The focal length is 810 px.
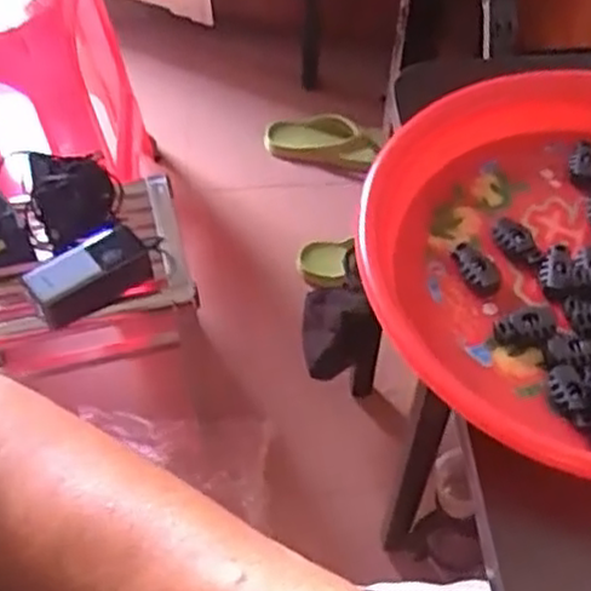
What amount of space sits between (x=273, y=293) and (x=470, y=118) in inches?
41.99

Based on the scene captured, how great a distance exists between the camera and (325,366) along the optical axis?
1026mm

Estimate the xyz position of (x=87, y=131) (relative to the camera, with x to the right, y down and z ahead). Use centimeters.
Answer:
(-27.6, -21.8, 111.1)

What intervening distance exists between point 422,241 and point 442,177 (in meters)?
0.052

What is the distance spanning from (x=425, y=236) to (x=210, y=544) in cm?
18.8

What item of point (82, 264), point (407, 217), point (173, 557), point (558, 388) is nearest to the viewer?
point (173, 557)

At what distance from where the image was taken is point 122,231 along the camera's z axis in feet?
3.138

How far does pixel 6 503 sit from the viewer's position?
0.300 m

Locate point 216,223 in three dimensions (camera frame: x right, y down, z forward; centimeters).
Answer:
(-14.5, -13.2, 152.2)

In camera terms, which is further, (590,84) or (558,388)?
(590,84)

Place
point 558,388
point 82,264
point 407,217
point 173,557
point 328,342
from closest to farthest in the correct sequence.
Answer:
point 173,557 < point 558,388 < point 407,217 < point 82,264 < point 328,342

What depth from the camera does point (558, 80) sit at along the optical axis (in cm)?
42.9

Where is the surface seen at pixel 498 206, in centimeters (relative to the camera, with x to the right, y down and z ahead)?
(10.4, -4.5, 40.9)

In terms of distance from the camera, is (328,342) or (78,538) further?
(328,342)

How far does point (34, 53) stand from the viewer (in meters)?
1.026

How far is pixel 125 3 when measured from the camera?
5.702 ft

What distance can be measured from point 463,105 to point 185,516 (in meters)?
0.256

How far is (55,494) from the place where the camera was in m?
0.298

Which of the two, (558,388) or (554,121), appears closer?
(558,388)

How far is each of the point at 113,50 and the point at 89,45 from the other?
9.0cm

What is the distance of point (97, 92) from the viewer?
56.76 inches

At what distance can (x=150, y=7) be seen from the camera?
1736 millimetres
